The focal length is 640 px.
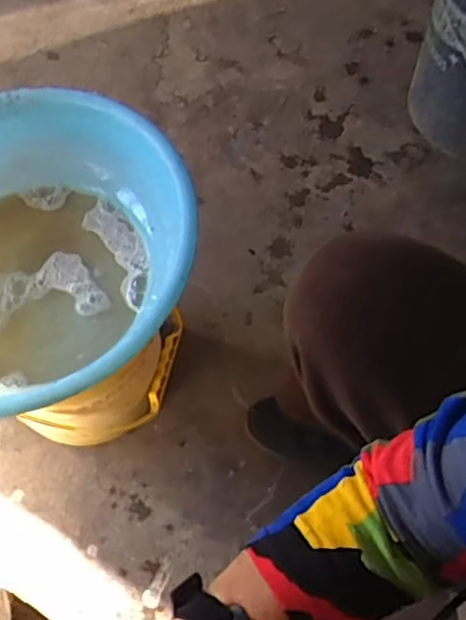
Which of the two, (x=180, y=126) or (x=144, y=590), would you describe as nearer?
(x=144, y=590)

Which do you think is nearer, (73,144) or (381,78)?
(73,144)

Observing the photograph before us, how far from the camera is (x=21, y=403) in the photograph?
0.514m

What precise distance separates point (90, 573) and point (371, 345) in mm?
524

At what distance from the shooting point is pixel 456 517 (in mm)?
333

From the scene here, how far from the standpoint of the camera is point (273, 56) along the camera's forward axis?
1.182 meters

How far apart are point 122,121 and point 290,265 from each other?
410mm

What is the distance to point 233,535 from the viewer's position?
791 mm

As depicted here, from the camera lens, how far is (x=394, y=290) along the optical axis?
45.9 cm

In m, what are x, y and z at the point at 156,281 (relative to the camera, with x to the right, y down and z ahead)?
(-0.081, -0.031, 0.660)

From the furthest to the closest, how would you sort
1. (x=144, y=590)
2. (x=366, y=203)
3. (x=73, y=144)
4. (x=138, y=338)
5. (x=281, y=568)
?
(x=366, y=203) → (x=144, y=590) → (x=73, y=144) → (x=138, y=338) → (x=281, y=568)

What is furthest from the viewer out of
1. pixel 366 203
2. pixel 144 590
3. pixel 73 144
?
pixel 366 203

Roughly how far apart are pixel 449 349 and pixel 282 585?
201mm

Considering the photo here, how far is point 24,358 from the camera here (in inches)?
24.69

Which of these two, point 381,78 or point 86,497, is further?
point 381,78

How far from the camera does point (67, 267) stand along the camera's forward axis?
671 mm

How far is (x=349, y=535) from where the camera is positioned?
36.9cm

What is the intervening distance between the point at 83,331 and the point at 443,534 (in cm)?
40.5

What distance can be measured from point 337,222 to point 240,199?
15.8cm

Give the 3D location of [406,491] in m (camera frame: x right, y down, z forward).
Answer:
(0.093, 0.098, 0.359)

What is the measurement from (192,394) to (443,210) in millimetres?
490

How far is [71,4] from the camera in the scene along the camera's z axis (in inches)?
49.11

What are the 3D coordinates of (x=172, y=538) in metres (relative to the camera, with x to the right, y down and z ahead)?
(-0.077, 0.285, 0.806)
